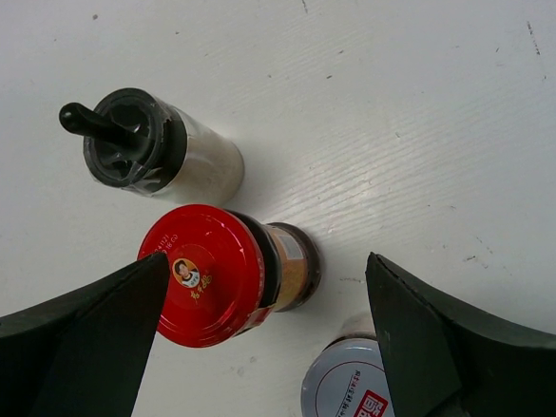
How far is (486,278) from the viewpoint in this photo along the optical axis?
0.246 m

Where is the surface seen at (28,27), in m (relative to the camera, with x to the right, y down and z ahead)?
(-0.282, -0.205, 0.426)

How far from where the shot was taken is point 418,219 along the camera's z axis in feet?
0.868

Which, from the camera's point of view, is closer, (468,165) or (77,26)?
(468,165)

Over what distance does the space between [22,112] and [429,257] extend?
44.2cm

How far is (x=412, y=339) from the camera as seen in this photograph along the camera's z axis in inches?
3.89

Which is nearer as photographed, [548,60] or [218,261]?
[218,261]

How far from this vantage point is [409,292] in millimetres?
103

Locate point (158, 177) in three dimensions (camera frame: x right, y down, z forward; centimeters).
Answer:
(-7.2, -1.9, 22.5)

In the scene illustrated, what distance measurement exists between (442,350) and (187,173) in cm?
19.4

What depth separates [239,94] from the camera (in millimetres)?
325

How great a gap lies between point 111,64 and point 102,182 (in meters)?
0.208

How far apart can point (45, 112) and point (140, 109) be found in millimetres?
252

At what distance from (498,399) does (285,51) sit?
0.998 feet

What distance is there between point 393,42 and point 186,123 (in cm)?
17.0

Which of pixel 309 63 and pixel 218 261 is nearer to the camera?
pixel 218 261

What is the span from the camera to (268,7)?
0.326m

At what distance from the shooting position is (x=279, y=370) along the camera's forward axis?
28.5 cm

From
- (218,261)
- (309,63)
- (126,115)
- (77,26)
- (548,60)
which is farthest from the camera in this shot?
(77,26)

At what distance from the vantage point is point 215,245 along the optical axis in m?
0.167

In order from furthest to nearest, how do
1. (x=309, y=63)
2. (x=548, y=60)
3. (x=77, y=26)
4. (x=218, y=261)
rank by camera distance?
(x=77, y=26) > (x=309, y=63) > (x=548, y=60) > (x=218, y=261)

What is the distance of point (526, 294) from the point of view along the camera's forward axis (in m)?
0.237

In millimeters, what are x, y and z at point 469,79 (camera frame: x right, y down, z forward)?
(136, -92, 264)
